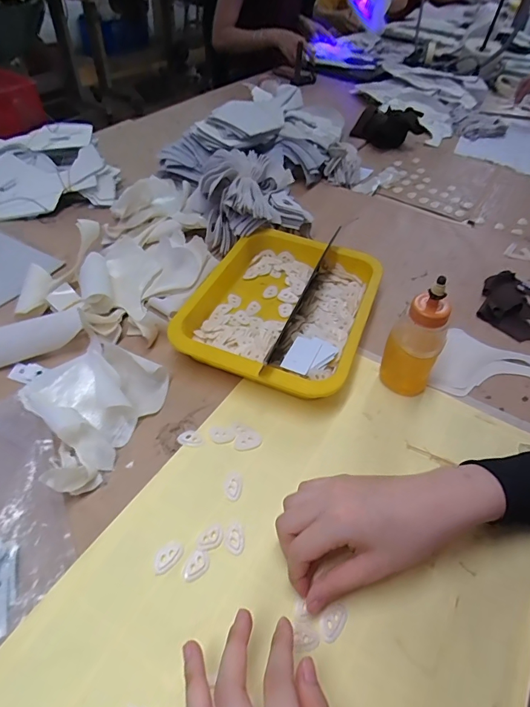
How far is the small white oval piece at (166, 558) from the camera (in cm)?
31.9
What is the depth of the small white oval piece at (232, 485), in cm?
36.3
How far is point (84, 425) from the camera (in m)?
0.370
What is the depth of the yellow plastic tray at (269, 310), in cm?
49.5
